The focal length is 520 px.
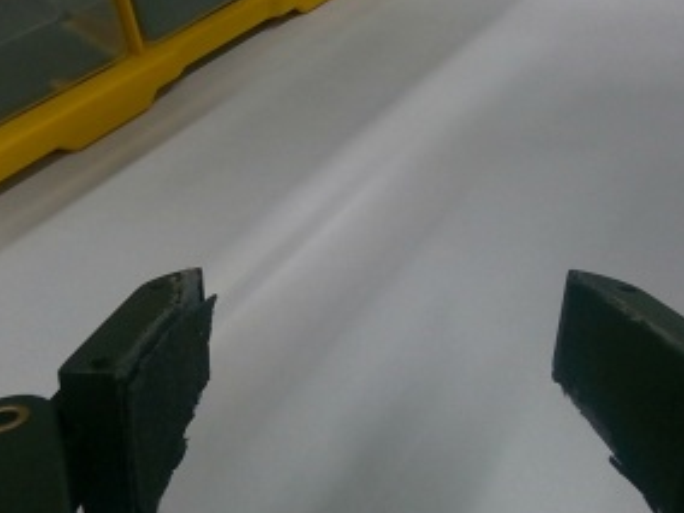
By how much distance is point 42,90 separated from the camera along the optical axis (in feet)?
0.85

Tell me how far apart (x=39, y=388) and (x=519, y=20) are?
37.5 centimetres

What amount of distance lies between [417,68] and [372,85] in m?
0.04

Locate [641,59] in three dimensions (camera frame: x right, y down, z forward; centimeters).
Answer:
(19.9, -13.1, 34.9)

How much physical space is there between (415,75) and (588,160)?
11.6cm

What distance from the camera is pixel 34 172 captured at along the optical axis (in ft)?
0.88

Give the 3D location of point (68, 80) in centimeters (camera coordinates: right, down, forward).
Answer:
(-14.1, -9.0, 26.9)

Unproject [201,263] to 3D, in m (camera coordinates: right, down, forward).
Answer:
(-0.063, 0.003, 0.235)

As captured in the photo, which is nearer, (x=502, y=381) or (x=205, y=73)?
(x=502, y=381)

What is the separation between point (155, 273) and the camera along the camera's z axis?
9.09 inches

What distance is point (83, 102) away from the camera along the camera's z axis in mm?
267

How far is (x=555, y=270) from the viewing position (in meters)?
0.24

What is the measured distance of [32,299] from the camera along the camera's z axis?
220 millimetres

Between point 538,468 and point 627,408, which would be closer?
point 627,408

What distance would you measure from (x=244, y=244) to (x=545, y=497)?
15.9 centimetres

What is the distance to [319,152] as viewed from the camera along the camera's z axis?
28.3 centimetres

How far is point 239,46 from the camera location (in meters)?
0.35

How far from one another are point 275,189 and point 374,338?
0.10 meters

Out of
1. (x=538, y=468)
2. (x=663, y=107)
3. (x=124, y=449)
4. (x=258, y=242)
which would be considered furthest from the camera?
(x=663, y=107)

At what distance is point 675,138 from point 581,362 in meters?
0.26

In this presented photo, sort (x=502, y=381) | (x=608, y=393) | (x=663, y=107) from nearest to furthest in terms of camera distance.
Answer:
(x=608, y=393), (x=502, y=381), (x=663, y=107)

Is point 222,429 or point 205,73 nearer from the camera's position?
point 222,429

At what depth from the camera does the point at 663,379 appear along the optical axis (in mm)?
78
